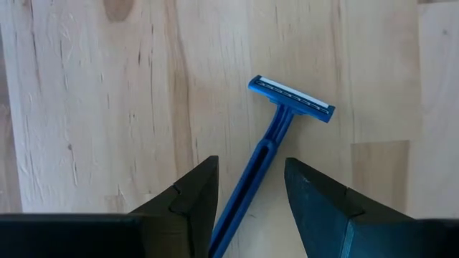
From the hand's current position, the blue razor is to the right.
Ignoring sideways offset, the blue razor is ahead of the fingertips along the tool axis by 8 millimetres.
